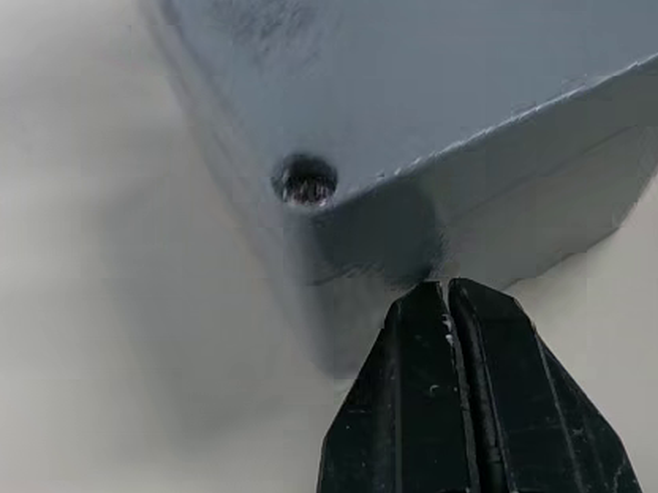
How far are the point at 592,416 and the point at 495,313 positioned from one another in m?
0.019

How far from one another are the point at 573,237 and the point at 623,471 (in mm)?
70

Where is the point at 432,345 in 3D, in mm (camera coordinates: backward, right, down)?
(-76, 13, 12)

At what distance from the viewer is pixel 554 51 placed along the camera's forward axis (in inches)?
3.33

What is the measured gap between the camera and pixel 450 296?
8.9 centimetres

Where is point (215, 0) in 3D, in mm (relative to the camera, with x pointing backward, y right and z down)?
(-96, -17, -38)

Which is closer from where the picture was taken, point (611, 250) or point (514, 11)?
point (514, 11)

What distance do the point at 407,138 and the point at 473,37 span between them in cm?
2.4

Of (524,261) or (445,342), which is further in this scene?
(524,261)

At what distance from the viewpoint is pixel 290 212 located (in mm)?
70

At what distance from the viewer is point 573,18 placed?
88 millimetres

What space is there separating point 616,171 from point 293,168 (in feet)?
0.214

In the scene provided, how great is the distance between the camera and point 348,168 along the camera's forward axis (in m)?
0.072

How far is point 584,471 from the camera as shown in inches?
2.29

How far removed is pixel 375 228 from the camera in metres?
0.078

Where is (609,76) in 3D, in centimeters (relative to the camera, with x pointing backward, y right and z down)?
(-7.9, 3.7, -2.3)

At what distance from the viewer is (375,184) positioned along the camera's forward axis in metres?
0.072

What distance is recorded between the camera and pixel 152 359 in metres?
0.131

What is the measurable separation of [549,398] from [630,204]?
0.074 meters

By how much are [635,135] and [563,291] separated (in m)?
0.040
